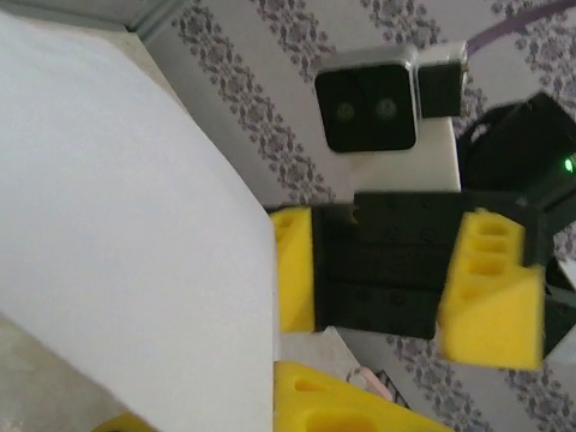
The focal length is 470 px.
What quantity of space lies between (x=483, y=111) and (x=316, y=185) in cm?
27.4

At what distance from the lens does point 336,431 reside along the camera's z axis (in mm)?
74

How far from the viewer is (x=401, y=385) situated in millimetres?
833

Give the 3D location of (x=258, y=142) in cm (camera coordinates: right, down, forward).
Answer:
(-5.0, -12.5, 80.0)

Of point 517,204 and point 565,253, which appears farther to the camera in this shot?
point 565,253

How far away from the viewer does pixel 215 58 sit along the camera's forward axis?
787 mm

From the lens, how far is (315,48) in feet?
2.417

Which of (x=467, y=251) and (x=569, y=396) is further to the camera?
(x=569, y=396)

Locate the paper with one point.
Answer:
(73, 222)

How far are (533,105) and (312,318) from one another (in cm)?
16.8

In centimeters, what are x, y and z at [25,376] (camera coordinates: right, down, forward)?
(-18.8, 11.5, 32.8)

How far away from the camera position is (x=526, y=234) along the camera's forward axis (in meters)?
0.163

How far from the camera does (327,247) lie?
231 millimetres

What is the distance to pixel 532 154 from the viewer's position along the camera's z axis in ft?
0.838

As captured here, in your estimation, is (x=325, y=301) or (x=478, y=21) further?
(x=478, y=21)

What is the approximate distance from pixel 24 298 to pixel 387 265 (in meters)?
0.189

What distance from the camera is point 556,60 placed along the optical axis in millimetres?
646

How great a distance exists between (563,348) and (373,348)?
539 mm
